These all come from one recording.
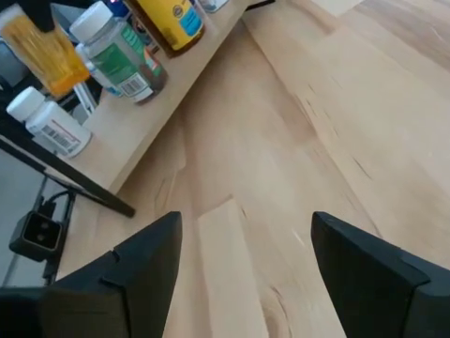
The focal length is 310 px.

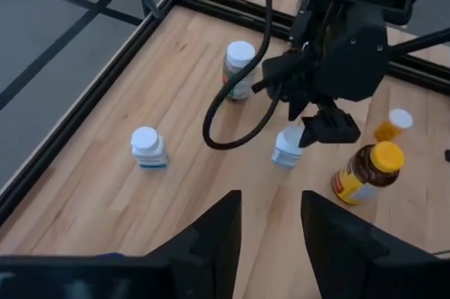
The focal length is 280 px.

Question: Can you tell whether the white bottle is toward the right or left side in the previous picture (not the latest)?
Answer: left

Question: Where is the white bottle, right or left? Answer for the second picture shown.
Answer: left

